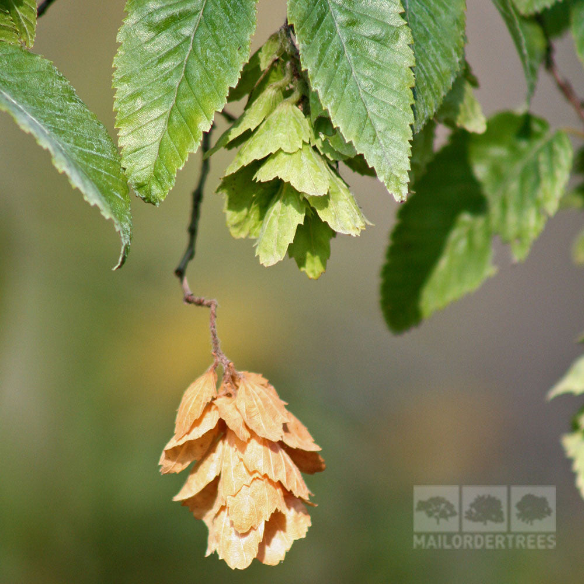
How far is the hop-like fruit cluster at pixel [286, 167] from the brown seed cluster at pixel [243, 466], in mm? About 56 millimetres
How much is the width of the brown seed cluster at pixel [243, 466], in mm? About 30 millimetres
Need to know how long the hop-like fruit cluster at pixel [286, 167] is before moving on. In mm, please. About 44 millimetres
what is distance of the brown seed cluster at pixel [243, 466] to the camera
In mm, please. About 167 millimetres
